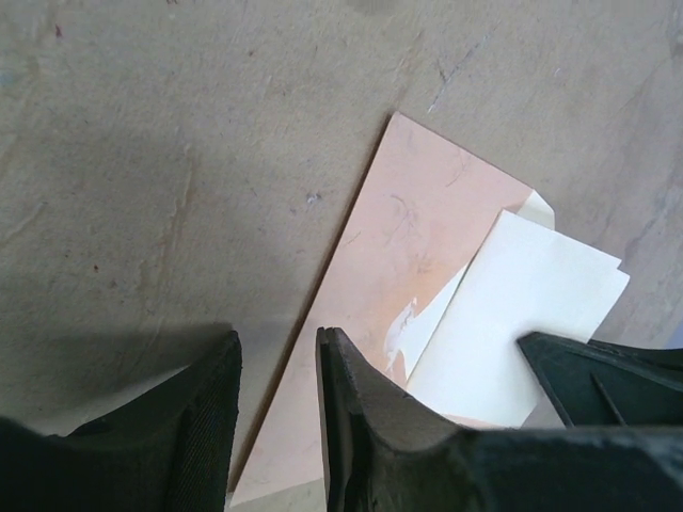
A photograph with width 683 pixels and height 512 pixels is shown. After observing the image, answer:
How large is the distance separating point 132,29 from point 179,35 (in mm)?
10

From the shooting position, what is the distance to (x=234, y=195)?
0.414 ft

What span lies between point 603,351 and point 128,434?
0.235 metres

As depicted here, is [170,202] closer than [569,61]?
Yes

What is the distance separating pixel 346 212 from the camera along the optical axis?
0.156 m

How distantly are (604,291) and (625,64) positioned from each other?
0.113 meters

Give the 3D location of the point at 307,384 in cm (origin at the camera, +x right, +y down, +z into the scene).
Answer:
(-1.4, 5.1, 18.1)

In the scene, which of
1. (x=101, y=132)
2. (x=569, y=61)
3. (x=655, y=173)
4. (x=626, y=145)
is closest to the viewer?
(x=101, y=132)

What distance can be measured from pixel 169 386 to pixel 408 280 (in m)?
0.120

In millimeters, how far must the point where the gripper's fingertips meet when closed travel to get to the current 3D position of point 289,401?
45

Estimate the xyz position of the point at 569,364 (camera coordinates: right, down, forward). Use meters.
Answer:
(0.113, 0.054, 0.235)

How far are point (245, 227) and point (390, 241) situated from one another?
0.205 feet

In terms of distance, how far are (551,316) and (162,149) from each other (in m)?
0.203

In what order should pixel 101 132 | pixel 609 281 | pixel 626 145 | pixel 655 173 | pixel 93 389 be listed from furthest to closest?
pixel 655 173 → pixel 626 145 → pixel 609 281 → pixel 93 389 → pixel 101 132

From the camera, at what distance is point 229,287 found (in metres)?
0.138

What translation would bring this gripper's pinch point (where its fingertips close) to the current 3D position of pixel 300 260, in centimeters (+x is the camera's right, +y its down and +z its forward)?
(0.4, -2.4, 0.5)

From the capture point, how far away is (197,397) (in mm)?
87

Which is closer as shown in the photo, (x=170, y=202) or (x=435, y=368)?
(x=170, y=202)

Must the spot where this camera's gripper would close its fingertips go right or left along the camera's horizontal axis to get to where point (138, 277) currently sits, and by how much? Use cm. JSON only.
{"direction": "left", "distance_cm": 3.6}

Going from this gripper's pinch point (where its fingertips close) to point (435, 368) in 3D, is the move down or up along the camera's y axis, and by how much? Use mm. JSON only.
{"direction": "down", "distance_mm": 31}

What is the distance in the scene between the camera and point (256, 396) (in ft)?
0.546

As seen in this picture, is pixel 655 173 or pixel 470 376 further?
pixel 655 173

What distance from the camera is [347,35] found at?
5.03 inches

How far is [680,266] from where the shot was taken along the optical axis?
49.0 centimetres

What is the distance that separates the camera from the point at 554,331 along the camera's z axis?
23.9 cm

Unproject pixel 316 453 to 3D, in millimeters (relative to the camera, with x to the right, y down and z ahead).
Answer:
(-12, 90, 206)

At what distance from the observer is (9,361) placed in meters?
0.105
